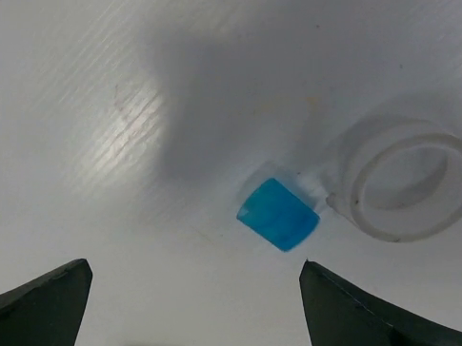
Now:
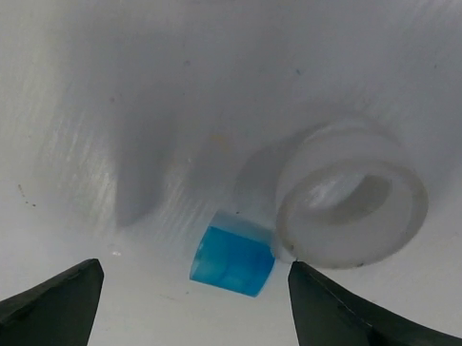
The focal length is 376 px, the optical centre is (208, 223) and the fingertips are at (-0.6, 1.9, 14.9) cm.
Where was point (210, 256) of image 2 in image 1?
[260, 205]
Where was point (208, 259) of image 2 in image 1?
[258, 207]
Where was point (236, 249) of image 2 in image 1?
[286, 205]
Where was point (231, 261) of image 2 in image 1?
[281, 213]
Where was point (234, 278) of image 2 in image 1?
[275, 230]
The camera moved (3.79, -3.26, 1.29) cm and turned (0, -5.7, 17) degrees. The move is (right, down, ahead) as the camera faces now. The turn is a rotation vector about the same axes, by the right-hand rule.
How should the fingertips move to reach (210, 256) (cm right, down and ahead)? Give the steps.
Match in image 1: (260, 205)
Lens distortion: small
With the camera's turn undone = (260, 205) rotated by (0, 5.7, -17) degrees = (290, 184)
Disparity in x = 290 - 210 = 80 px
Pixels from centre = 290 - 208 = 82 px
Depth = (focal length * move right - pixels from centre * move ahead) / disparity = (376 * 3.79 - 82 * 1.29) / 80 = (1425.04 - 105.78) / 80 = 1319.26 / 80 = 16.5 cm
Right of the camera = (x - centre x) * depth / focal length = (210 - 208) * 16.5 / 376 = 0.1 cm
Down from the camera = (y - centre y) * depth / focal length = (256 - 223) * 16.5 / 376 = 1.4 cm
From the fingertips = (right, down, depth) - fingertips = (0.1, 1.4, 16.5) - (-0.6, 1.9, 14.9) = (0.7, -0.5, 1.6) cm
Would closing now pinch that exact spot? maybe
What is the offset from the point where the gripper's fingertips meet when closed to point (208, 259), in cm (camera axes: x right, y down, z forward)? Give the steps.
Match in image 1: (258, 207)
Lens distortion: small
With the camera's turn undone = (258, 207) rotated by (0, 5.7, -17) degrees = (289, 187)
Disparity in x = 289 - 208 = 81 px
Pixels from centre = 289 - 208 = 81 px
Depth = (focal length * move right - pixels from centre * move ahead) / disparity = (376 * 3.79 - 81 * 1.29) / 81 = (1425.04 - 104.49) / 81 = 1320.55 / 81 = 16.3 cm
Right of the camera = (x - centre x) * depth / focal length = (208 - 208) * 16.3 / 376 = 0.0 cm
Down from the camera = (y - centre y) * depth / focal length = (259 - 223) * 16.3 / 376 = 1.6 cm
From the fingertips = (right, down, depth) - fingertips = (0.0, 1.6, 16.3) - (-0.6, 1.9, 14.9) = (0.6, -0.3, 1.4) cm
Would closing now pinch that exact spot? maybe
